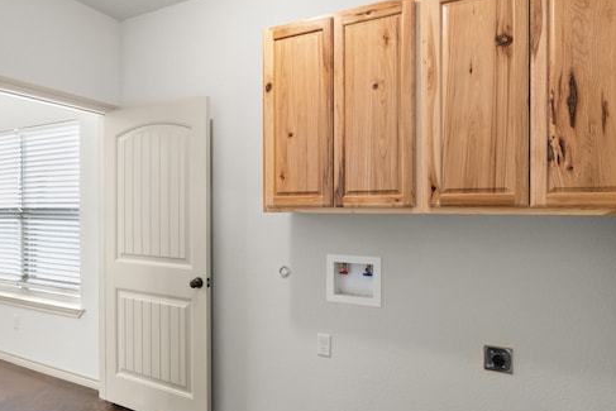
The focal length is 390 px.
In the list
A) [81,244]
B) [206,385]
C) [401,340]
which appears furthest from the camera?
[81,244]

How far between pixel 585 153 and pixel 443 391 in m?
1.23

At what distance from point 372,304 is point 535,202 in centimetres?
95

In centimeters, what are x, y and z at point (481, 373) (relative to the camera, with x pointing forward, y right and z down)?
(180, 80, 78)

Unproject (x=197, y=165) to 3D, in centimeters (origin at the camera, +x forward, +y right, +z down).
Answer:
(240, -69, -25)

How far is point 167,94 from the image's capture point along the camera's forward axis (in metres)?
2.69

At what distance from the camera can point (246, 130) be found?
2.39 metres

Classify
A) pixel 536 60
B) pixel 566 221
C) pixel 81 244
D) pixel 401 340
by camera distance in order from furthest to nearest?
pixel 81 244 → pixel 401 340 → pixel 566 221 → pixel 536 60

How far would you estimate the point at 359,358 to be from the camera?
2060 millimetres

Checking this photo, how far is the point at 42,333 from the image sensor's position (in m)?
3.30

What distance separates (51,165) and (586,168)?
12.4 feet

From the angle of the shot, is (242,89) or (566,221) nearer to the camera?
(566,221)

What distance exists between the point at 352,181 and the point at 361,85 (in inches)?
16.6

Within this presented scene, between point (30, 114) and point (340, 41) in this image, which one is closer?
point (340, 41)

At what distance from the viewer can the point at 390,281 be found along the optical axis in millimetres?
2004

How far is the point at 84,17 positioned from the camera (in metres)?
2.62

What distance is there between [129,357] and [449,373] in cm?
212

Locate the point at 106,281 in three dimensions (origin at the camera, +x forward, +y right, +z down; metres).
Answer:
(2.77, -1.47, 0.55)

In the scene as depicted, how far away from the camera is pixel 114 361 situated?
273 cm

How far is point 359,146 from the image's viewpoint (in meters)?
1.72

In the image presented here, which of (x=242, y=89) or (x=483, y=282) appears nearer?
(x=483, y=282)

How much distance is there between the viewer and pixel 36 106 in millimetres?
3422

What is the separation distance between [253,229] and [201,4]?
60.1 inches
